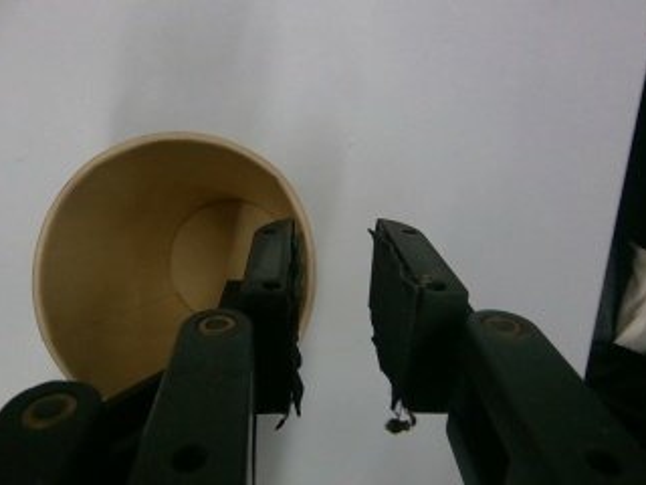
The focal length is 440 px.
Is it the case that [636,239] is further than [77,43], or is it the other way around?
[636,239]

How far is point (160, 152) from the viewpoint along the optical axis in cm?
9.7

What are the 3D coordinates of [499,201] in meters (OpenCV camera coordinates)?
(0.074, -0.017, 0.190)

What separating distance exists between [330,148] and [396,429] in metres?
0.124

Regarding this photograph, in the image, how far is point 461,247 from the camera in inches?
7.49

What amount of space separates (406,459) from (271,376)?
0.462 ft

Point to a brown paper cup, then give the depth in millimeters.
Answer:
[130, 263], 150 millimeters

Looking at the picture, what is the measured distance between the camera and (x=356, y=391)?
0.629 ft

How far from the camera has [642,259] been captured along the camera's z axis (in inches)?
8.55

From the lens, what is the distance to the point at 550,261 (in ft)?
0.624

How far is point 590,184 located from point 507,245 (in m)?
0.042

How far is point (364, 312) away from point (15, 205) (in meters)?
0.165

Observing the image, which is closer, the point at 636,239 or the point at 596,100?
the point at 596,100

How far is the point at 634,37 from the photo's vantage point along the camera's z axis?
0.188 m

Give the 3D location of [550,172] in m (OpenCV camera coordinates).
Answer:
(0.095, -0.029, 0.189)

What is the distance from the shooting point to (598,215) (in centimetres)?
19.0

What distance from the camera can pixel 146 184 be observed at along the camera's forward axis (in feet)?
0.400
